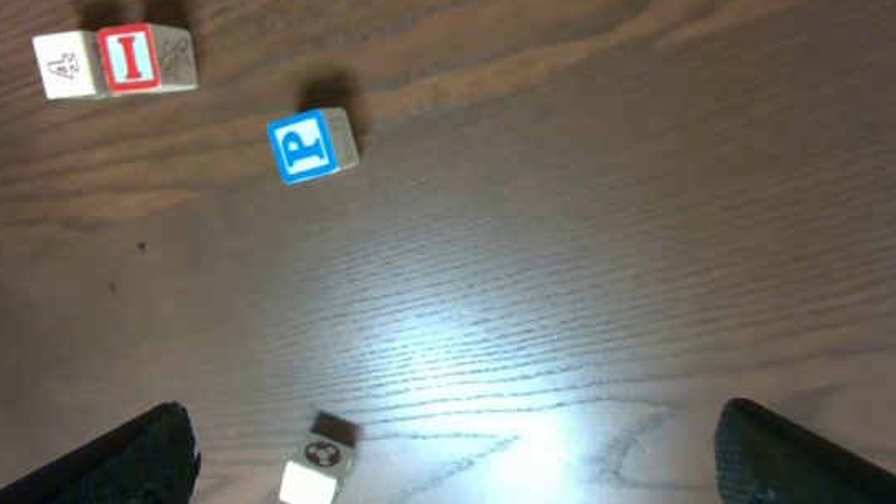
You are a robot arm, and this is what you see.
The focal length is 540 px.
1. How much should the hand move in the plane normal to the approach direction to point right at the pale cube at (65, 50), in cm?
Shift 19.0 centimetres to the left and 5.1 centimetres up.
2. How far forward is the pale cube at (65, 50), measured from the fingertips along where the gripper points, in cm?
20.5 centimetres.
